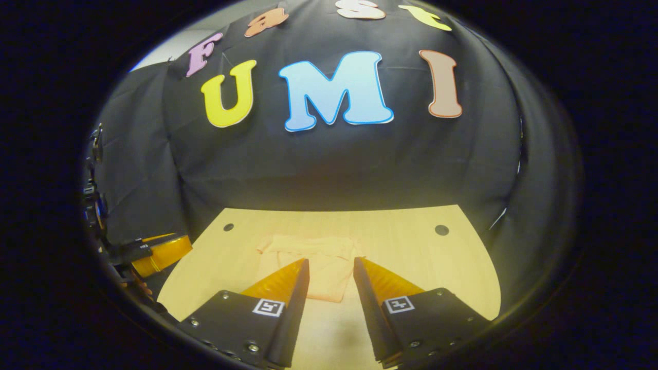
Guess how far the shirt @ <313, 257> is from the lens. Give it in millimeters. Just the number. 484
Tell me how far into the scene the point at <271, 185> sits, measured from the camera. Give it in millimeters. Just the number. 691
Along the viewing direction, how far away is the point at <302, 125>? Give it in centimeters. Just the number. 52.0
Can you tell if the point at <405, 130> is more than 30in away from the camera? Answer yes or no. No.
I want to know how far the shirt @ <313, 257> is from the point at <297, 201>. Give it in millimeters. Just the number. 310
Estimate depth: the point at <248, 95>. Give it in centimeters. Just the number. 45.6
